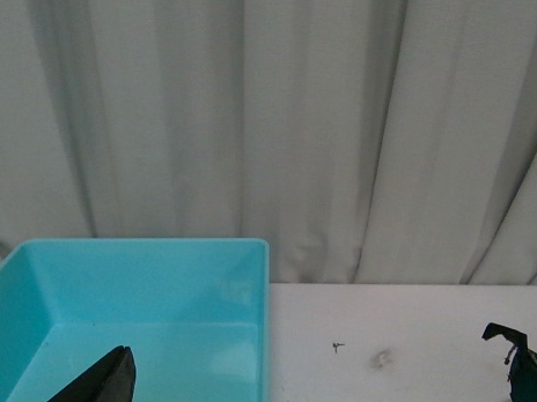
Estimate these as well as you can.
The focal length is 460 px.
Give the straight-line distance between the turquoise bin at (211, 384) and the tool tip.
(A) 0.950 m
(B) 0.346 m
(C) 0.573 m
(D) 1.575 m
B
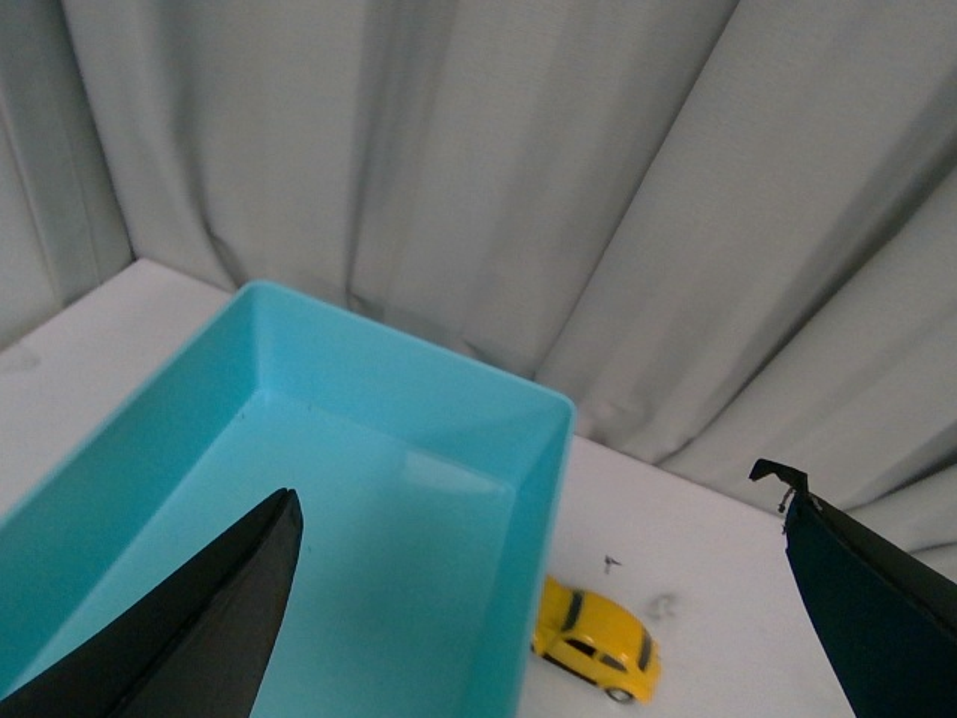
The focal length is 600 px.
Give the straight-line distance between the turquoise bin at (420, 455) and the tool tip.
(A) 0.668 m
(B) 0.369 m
B
